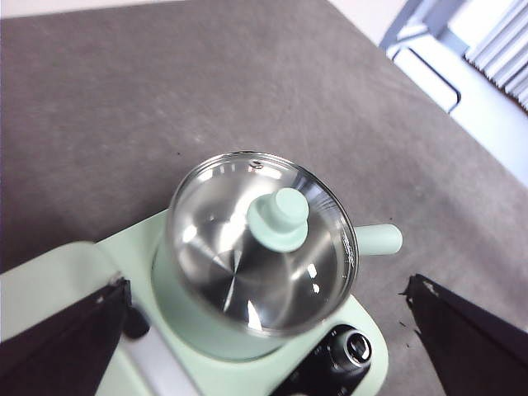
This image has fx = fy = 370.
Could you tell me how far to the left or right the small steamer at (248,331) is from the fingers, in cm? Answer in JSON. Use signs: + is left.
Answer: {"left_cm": 1.5}
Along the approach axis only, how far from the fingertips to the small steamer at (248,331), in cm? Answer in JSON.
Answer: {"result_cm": 9.8}
